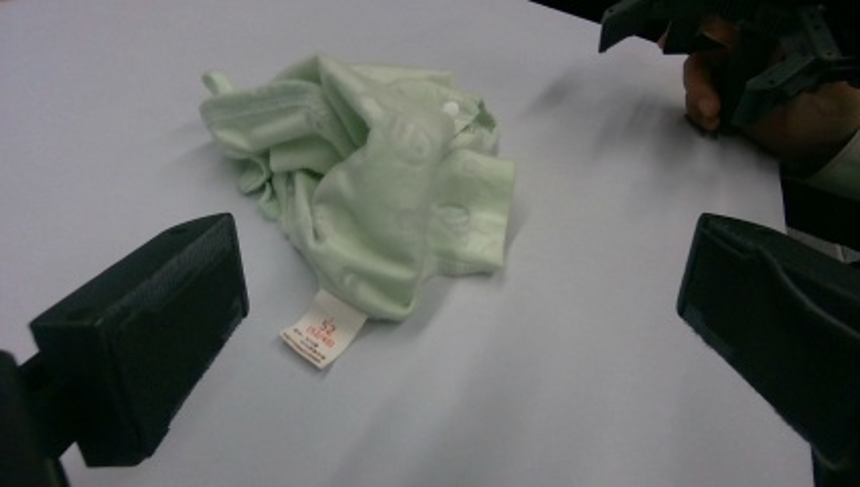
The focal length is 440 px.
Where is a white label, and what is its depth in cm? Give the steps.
Location: (321, 329)
Endpoints: (301, 354), (345, 304)
Size in pixels = √((345 - 301)² + (354 - 304)²) = 67 px
True size ≈ 2.5 cm
Distance from the camera = focal length × true size / size in pixels = 440 × 2.5 / 67 = 16.4 cm
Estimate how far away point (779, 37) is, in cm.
24.7
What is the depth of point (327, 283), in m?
0.159
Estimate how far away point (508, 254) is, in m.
0.202
